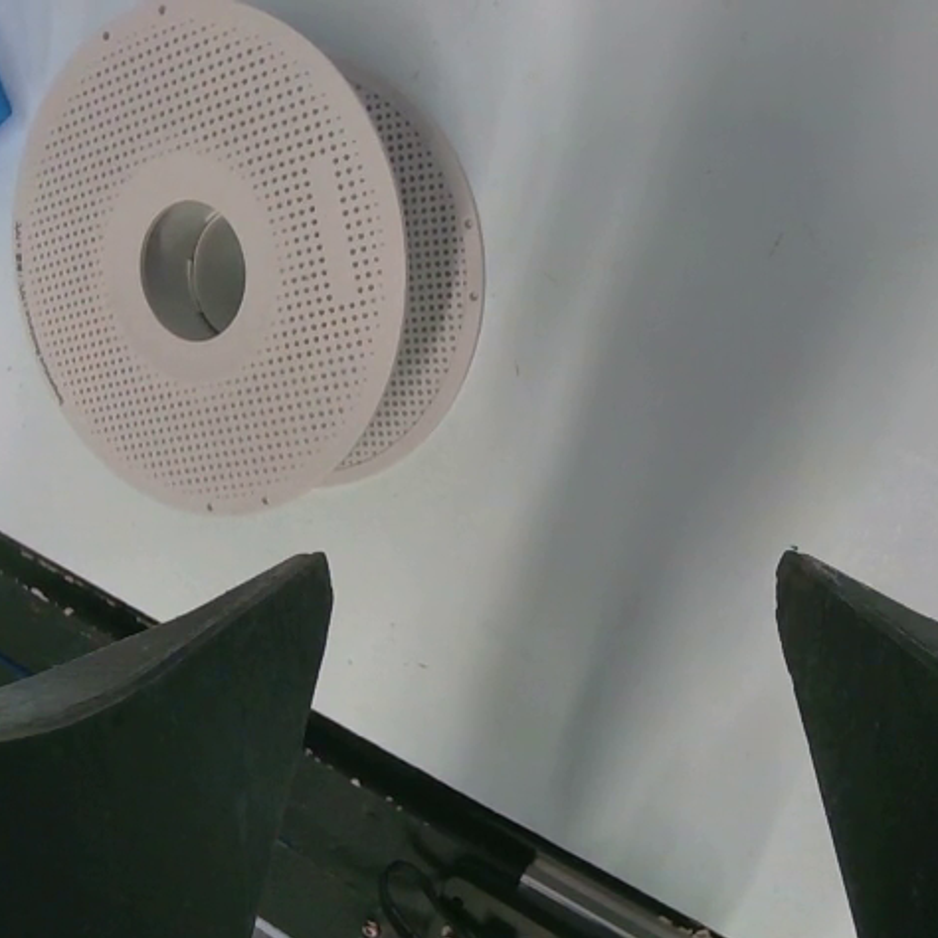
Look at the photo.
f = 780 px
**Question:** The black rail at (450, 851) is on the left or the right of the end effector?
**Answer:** Should be left.

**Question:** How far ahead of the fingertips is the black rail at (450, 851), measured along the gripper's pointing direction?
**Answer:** I'd say 1.9 centimeters.

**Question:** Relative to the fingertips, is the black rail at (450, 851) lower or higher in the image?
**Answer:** In the image, the black rail at (450, 851) appears lower than the fingertips.

